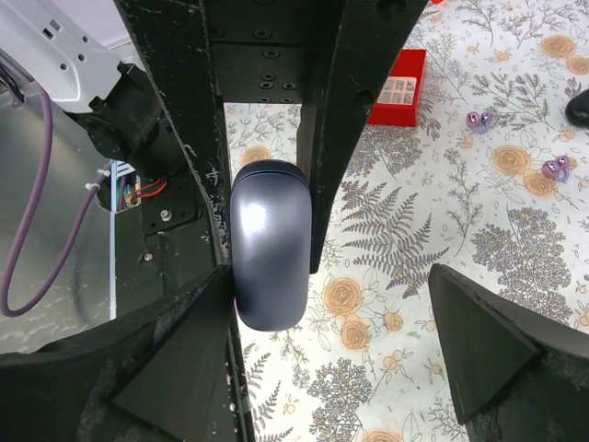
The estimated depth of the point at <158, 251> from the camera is 488mm.
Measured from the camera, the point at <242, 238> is 128mm away.
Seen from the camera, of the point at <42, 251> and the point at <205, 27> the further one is the point at <42, 251>.
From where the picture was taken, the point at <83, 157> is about 605mm away.
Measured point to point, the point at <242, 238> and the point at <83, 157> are 565mm apart.
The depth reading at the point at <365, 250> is 419mm.
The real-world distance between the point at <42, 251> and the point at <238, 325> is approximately 300mm.
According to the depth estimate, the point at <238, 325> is 423mm from the camera.
